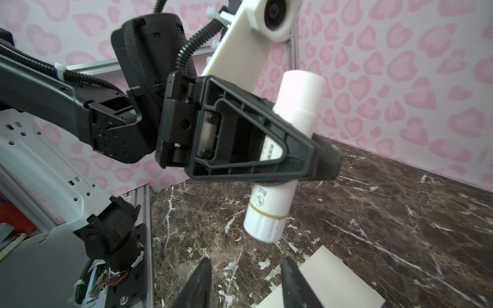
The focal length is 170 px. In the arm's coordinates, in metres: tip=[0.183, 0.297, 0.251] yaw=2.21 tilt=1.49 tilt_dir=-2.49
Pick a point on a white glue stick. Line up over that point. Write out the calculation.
White glue stick: pixel (302, 85)
Where the gripper would land: below the picture
Error right in the picture ≈ 0.044 m
Error up in the picture ≈ 0.039 m
Picture right, in the arm's axes = (cos(yaw), sin(yaw)) = (cos(2.21), sin(2.21)) = (-0.597, 0.803)
Picture up, in the arm's axes = (-sin(yaw), cos(yaw)) = (-0.803, -0.597)
Move = error right × picture right + error up × picture up = 0.044 × (-0.597, 0.803) + 0.039 × (-0.803, -0.597) = (-0.058, 0.012) m
Goal = tip + move = (0.183, 0.297) + (-0.058, 0.012) = (0.125, 0.309) m
Distance to move = √((-0.058)² + 0.012²) = 0.059 m
Lined up before moving (within 0.02 m)? 0.059 ≥ 0.02, so no
